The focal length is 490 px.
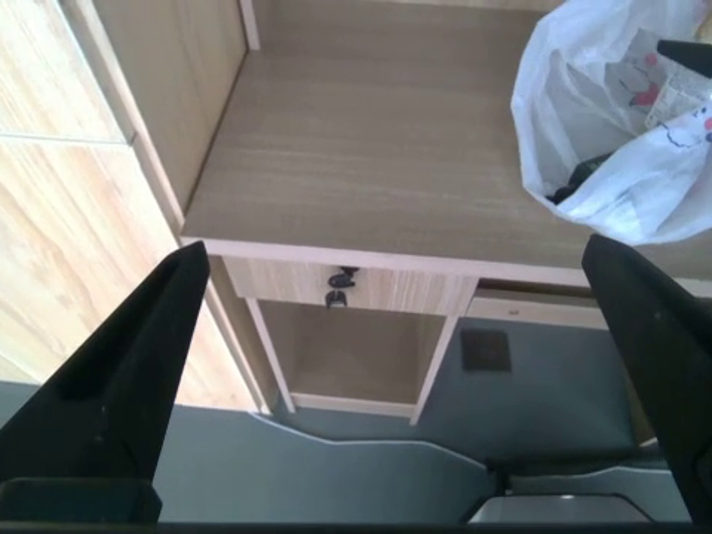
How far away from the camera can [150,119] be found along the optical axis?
1.422ft

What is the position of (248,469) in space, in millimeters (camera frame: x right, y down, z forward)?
(-233, 440, 1053)

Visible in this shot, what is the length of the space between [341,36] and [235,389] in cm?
64.0

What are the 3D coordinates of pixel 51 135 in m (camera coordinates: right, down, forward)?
(-0.261, -0.112, 0.419)

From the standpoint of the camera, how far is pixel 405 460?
3.504ft

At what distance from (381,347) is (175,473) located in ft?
1.710

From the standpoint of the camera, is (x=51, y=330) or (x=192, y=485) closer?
(x=51, y=330)

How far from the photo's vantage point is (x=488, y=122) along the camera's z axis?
2.012ft

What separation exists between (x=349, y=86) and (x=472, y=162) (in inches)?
7.74

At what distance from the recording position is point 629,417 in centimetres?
112.9

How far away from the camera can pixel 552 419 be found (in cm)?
112.5

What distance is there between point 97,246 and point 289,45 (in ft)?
1.240

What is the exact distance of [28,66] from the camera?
36.1cm

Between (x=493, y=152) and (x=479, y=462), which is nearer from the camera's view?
(x=493, y=152)

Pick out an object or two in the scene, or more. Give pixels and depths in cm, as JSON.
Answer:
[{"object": "key", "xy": [341, 282], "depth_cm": 53.8}]

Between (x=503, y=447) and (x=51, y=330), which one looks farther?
(x=503, y=447)

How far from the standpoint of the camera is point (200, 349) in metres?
0.775

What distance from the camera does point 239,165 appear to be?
1.836ft
